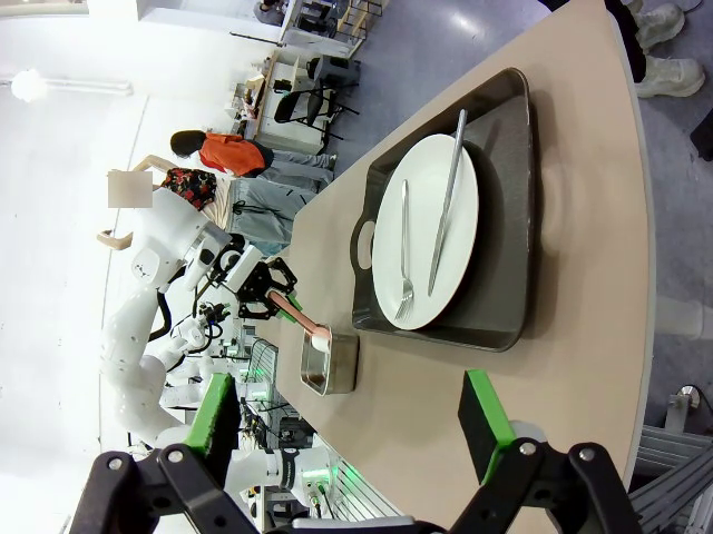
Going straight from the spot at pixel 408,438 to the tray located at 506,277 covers 261 millimeters.
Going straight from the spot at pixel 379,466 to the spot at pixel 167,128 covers 5183 millimeters.
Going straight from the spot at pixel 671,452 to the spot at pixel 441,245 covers 770 millimeters.
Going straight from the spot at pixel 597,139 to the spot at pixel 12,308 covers 5501 millimeters.
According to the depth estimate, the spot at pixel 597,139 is 290 millimeters from the camera.
